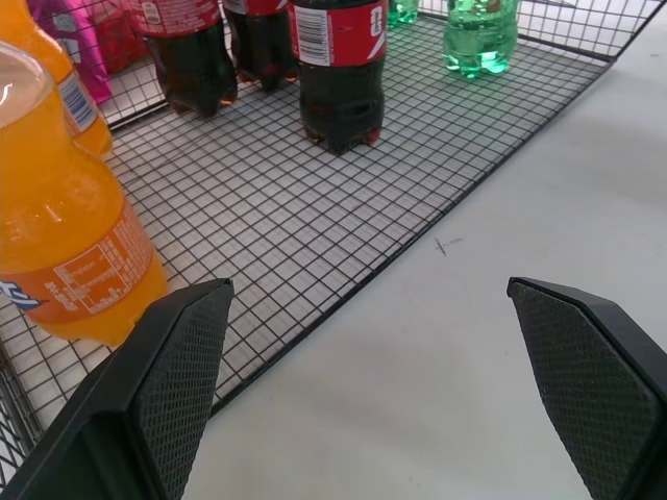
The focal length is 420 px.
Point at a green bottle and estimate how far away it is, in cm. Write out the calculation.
Position in the image: (480, 31)
Edge pixels: (444, 36), (516, 40)
Size in pixels = √((516 − 444)² + (40 − 36)²) = 72 px
True size ≈ 5.9 cm
Distance from the camera = focal length × true size ÷ size in pixels = 420 × 5.9 ÷ 72 = 34.4 cm
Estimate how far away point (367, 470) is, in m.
0.160
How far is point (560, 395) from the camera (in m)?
0.083
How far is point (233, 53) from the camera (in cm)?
34.7
